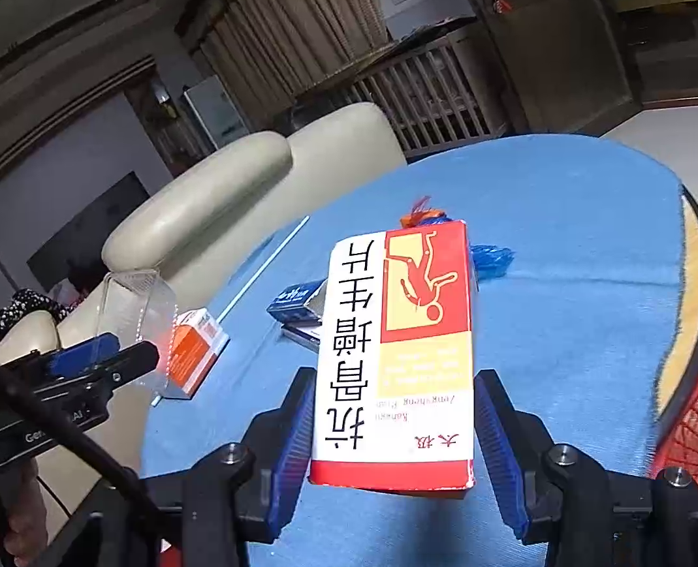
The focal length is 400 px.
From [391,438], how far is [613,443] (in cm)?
19.9

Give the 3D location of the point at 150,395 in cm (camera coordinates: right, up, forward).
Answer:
(-44.2, -24.7, 78.8)

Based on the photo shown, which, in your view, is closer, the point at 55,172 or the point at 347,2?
the point at 347,2

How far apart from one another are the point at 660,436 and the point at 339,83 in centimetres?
264.6

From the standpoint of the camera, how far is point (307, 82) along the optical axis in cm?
343.5

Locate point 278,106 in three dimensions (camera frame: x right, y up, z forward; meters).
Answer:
(-0.773, 1.841, 3.883)

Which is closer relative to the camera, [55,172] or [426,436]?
[426,436]

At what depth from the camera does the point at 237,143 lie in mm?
914

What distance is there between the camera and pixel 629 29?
163.7 centimetres

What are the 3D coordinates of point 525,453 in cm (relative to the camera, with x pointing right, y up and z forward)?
(3.7, -3.7, 7.4)

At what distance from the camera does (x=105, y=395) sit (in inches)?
6.81

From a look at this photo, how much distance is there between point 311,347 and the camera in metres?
0.479

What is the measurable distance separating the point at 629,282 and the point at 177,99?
4933 mm

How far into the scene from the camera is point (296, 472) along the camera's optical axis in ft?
0.286

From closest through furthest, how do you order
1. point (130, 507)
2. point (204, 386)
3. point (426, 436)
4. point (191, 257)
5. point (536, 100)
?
point (130, 507)
point (426, 436)
point (204, 386)
point (191, 257)
point (536, 100)

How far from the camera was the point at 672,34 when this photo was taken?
1460 mm

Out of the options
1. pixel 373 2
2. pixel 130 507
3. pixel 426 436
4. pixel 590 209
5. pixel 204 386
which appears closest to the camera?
pixel 130 507

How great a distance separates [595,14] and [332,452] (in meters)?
2.471

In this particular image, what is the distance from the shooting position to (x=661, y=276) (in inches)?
10.80

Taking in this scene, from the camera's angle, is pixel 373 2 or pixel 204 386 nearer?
pixel 204 386

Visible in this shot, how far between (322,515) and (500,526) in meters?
0.141

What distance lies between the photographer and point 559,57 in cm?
160.2

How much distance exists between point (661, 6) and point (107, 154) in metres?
5.077
